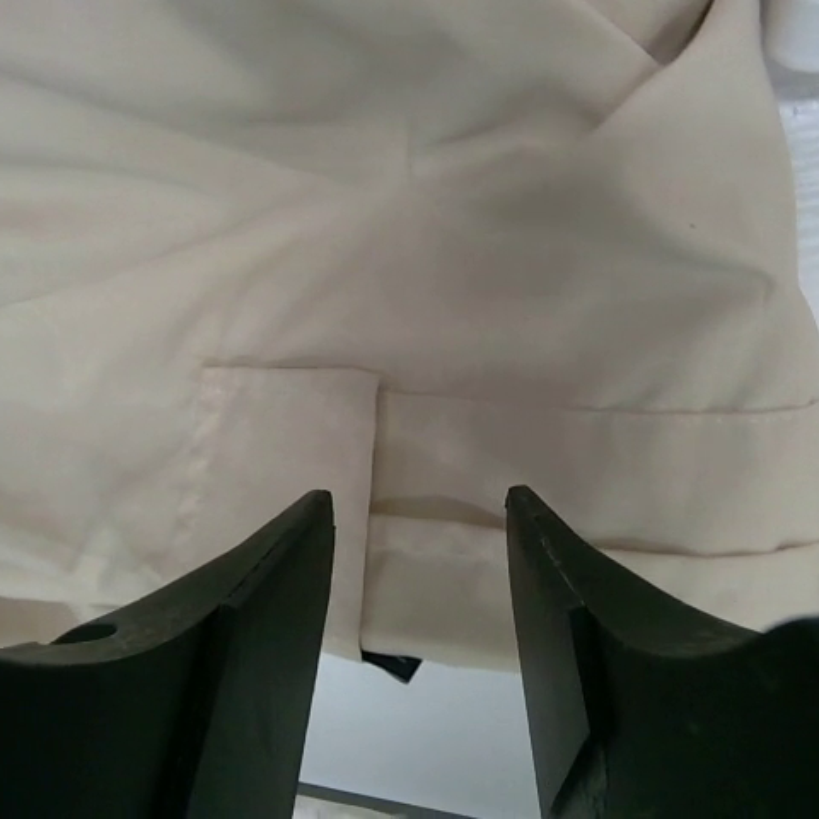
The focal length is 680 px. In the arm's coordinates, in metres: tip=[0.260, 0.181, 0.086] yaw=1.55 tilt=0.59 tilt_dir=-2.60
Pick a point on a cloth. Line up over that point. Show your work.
Cloth: pixel (412, 256)
Going straight down, the gripper lands at: (462, 447)
Offset right in the image ≈ -0.019 m
Offset up in the image ≈ 0.046 m
Image right, in the arm's axes = (cos(yaw), sin(yaw)) = (cos(1.55), sin(1.55)) = (0.021, 1.000)
Image up, in the arm's axes = (-sin(yaw), cos(yaw)) = (-1.000, 0.021)
Move = offset right × image right + offset up × image up = -0.019 × (0.021, 1.000) + 0.046 × (-1.000, 0.021) = (-0.046, -0.018) m
New position = tip + move = (0.260, 0.181) + (-0.046, -0.018) = (0.214, 0.163) m
Distance to move = √((-0.046)² + (-0.018)²) = 0.049 m
Already lined up (within 0.02 m)? 0.049 ≥ 0.02, so no
